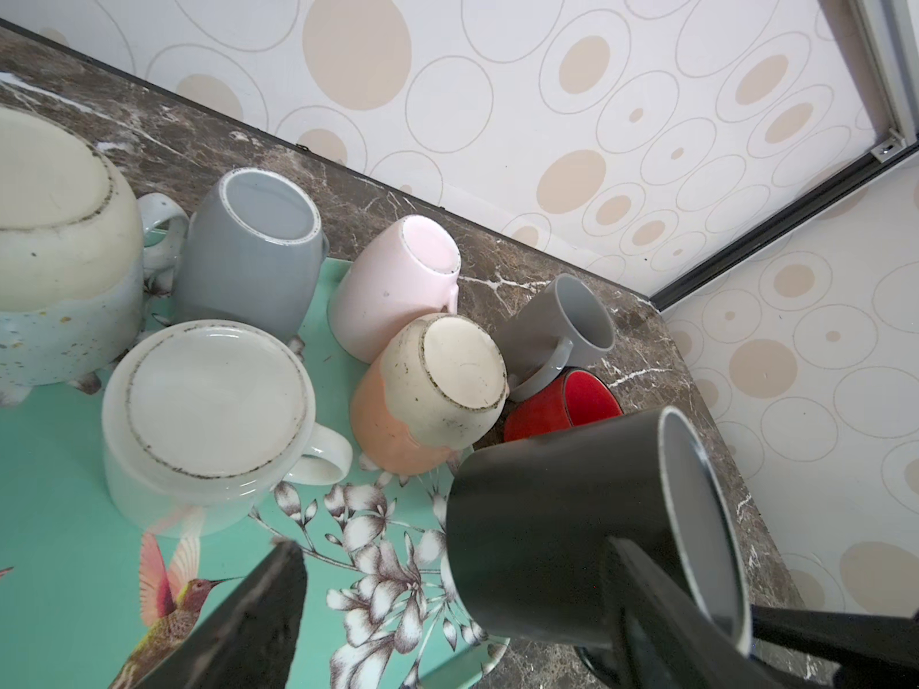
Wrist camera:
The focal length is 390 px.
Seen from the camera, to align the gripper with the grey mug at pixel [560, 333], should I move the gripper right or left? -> right
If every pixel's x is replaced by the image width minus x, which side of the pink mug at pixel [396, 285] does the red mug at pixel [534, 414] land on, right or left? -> left
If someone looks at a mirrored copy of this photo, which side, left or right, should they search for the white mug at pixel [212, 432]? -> right
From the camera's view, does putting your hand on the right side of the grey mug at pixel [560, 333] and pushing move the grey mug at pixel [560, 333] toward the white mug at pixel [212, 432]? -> yes
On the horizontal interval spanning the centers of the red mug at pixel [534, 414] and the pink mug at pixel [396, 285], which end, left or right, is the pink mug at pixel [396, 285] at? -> left
